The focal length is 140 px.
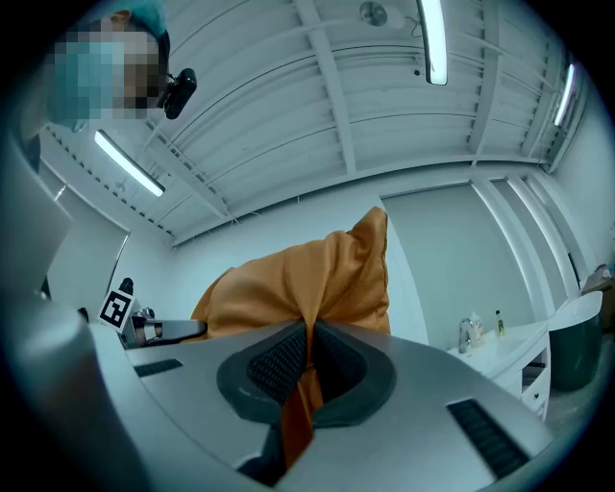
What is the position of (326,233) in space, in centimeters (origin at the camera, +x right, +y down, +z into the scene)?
(18.0, -14.0, 153.9)

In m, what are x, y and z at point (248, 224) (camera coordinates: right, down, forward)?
(-0.911, -0.340, 2.062)

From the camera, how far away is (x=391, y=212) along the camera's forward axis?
1.518m

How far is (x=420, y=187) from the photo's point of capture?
58.62 inches

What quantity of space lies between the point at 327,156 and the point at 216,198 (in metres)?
1.668

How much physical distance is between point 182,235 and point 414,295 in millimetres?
3923

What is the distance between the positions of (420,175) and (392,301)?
1.667 meters

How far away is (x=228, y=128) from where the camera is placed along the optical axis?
1.168 meters

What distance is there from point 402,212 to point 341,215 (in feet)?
2.330

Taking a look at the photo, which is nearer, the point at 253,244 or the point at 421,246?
the point at 421,246

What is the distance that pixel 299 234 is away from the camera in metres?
1.649

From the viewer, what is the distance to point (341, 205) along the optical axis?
166.3 cm

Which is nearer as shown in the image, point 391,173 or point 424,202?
point 424,202

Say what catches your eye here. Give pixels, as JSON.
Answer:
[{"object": "pillow cloth", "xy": [308, 280]}]

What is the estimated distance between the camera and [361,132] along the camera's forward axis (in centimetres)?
132.4

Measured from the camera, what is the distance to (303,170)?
1.730 meters

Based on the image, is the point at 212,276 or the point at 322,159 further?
the point at 212,276

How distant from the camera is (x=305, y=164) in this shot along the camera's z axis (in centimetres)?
166.6
